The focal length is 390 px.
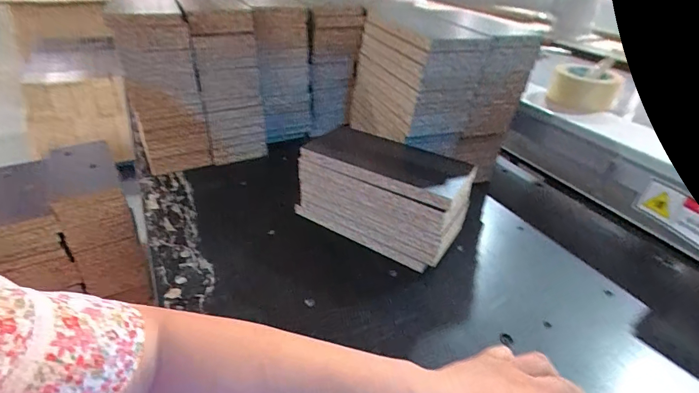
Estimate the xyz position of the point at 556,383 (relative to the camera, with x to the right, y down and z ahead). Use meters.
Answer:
(0.160, 0.144, 0.301)

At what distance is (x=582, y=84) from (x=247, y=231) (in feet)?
1.975

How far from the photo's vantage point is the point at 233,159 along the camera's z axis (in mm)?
654

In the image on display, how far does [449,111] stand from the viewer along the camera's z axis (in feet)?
1.742

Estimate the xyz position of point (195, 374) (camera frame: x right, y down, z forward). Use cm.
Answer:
(-10.6, 12.2, 26.8)

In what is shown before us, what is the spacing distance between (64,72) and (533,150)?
1.944 metres

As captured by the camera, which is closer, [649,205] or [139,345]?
[139,345]

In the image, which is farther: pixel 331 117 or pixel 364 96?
pixel 331 117

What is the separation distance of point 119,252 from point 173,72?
309mm

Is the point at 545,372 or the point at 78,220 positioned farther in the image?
the point at 78,220

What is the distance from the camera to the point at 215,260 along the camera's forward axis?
45.9cm

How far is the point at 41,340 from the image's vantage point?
21.1 centimetres

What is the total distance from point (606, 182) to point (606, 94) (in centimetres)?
19.5

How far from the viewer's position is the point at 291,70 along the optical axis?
0.671 meters

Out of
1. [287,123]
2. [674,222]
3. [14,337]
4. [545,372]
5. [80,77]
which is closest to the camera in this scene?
[14,337]

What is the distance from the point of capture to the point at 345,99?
768mm

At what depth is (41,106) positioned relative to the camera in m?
1.731

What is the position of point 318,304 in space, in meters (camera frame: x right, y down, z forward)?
(-0.033, 0.115, 0.417)

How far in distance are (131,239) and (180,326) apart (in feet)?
1.396

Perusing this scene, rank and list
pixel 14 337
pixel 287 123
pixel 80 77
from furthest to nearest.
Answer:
pixel 80 77, pixel 287 123, pixel 14 337

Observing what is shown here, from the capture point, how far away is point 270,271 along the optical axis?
453 millimetres

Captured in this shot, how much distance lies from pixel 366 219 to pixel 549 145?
0.335 m

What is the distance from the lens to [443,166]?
44.6 cm
